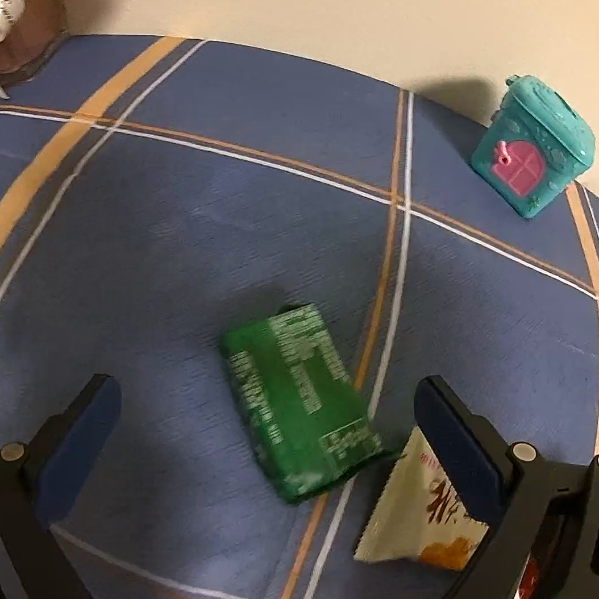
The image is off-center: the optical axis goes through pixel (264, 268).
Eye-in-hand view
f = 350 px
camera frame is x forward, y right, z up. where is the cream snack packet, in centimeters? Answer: (10.9, 6.2, -10.0)
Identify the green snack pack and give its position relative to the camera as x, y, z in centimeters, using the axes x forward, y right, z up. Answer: (12.3, 1.4, -4.5)
